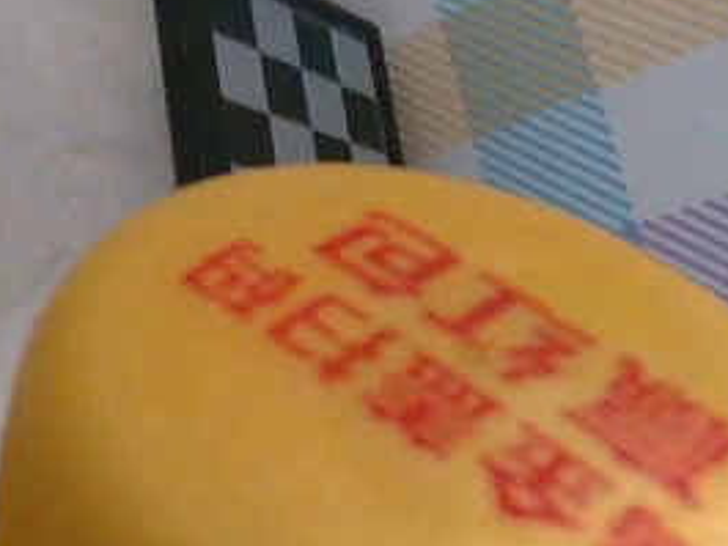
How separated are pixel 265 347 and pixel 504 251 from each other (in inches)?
0.72

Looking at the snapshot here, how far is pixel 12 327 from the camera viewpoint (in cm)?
47.2

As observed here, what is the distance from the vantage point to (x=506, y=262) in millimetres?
65

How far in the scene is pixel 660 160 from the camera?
69.2 centimetres

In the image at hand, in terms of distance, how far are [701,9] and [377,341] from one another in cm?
67.1

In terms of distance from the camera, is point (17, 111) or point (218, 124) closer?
point (17, 111)

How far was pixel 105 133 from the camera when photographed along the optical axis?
56.0 cm

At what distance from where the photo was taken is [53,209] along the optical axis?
1.682 ft

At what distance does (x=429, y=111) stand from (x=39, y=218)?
13.53 inches

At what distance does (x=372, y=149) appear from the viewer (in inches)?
27.83

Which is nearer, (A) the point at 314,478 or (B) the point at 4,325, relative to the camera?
(A) the point at 314,478

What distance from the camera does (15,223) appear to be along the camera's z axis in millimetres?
489

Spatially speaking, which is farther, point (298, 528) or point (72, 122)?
point (72, 122)

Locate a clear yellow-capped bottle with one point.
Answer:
[435, 500]

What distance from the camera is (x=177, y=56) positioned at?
608 mm

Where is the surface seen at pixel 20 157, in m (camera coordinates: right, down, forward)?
(-0.165, -0.056, 0.504)

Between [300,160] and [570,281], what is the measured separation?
574 mm

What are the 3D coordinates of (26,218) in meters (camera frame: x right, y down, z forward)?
(-0.160, -0.027, 0.497)
